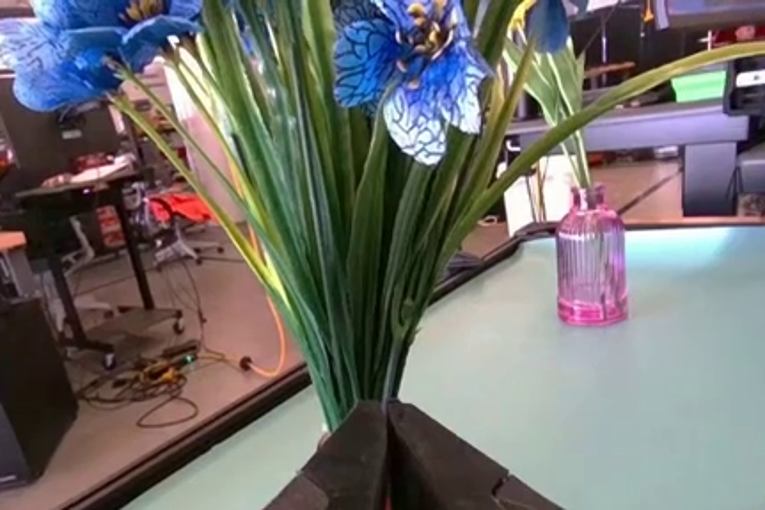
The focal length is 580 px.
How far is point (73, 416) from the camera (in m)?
2.66
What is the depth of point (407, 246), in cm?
16.1
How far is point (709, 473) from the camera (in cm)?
32.9
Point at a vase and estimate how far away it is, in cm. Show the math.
Position in the image: (590, 230)
Endpoints: (589, 189), (593, 326)
Apparent size = √((593 − 589)² + (326 − 189)²) = 137 px
Physical size ≈ 12.8 cm
Distance = focal length × physical size ÷ apparent size = 580 × 12.8 ÷ 137 = 54.2 cm
